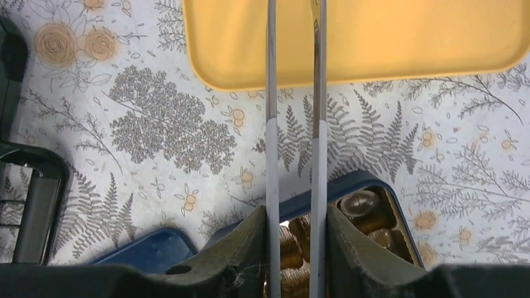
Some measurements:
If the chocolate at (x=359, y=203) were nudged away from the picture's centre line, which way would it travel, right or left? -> right
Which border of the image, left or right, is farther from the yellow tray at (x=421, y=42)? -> left
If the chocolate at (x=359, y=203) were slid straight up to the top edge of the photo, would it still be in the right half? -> yes
